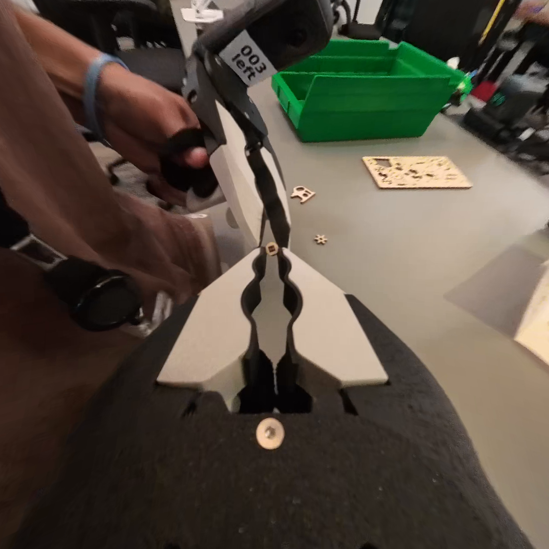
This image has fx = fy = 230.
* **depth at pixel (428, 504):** 0.040 m
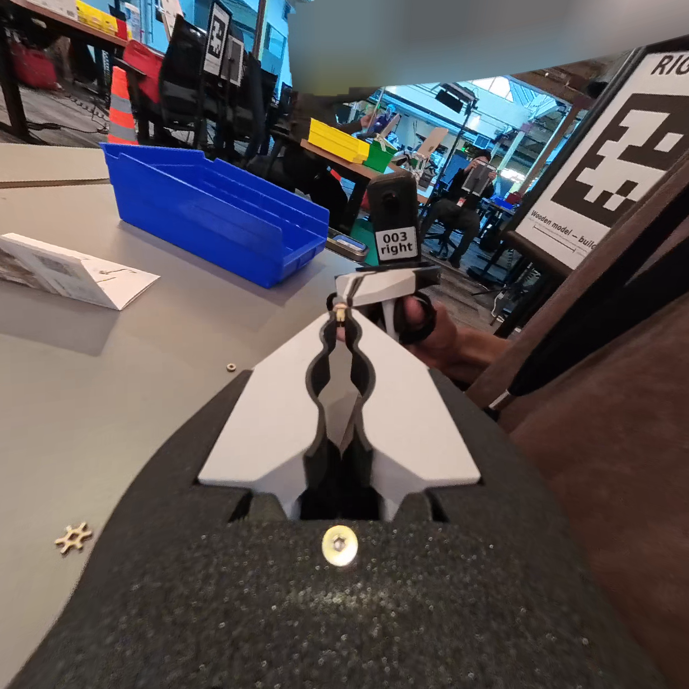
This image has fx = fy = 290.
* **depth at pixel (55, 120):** 2.609 m
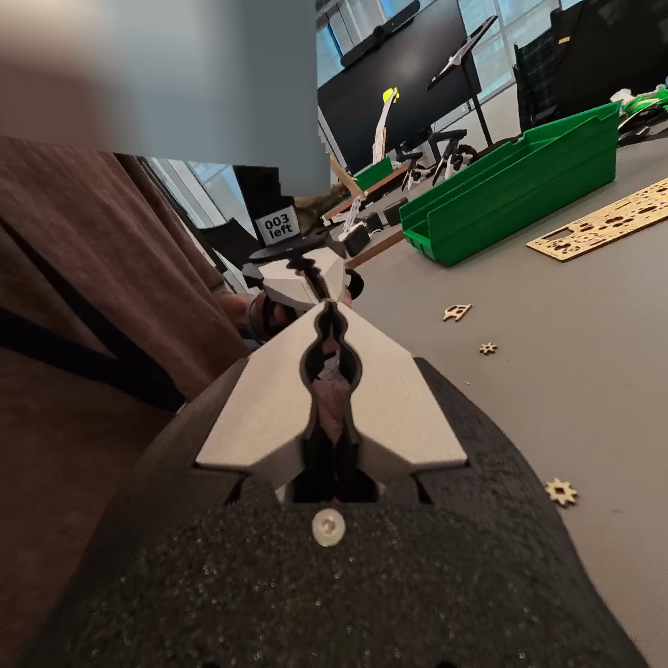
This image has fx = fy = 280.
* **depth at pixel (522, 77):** 2.281 m
